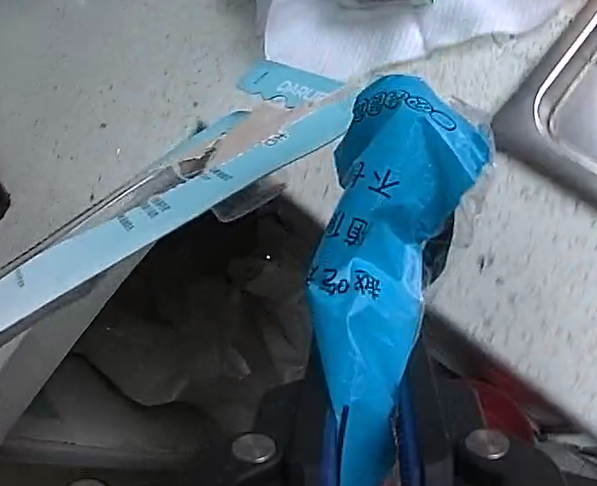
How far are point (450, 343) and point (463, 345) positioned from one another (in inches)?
0.40

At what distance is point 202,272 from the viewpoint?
74.7 centimetres

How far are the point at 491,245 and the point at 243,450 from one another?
0.643ft

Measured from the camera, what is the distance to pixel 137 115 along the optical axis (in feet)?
1.186

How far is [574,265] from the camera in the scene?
0.229 m

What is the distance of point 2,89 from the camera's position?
1.472 feet

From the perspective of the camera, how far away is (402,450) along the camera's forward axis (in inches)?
3.27

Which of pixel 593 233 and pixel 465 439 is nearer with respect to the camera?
pixel 465 439

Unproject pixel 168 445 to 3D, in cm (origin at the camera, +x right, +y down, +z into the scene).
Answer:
(-18.2, 27.6, 69.8)

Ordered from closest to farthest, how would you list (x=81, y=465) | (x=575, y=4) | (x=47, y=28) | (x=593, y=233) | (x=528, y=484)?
1. (x=528, y=484)
2. (x=593, y=233)
3. (x=575, y=4)
4. (x=47, y=28)
5. (x=81, y=465)

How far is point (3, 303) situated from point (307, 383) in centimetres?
8.3

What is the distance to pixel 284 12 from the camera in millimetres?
315

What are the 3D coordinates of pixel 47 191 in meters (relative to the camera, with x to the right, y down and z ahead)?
(-0.186, -0.035, 0.372)

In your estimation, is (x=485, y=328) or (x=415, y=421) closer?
(x=415, y=421)

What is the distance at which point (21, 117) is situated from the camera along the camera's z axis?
418 mm

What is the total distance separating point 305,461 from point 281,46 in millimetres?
286

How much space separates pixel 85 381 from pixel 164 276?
17.4 centimetres

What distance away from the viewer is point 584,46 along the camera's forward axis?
0.262m

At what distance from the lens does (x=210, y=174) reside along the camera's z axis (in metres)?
0.148

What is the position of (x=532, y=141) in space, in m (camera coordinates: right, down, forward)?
(0.115, -0.049, 0.249)

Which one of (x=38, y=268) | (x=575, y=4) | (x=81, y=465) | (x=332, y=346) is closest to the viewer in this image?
(x=332, y=346)

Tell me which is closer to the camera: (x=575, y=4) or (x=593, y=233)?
(x=593, y=233)

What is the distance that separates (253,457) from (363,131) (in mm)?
68
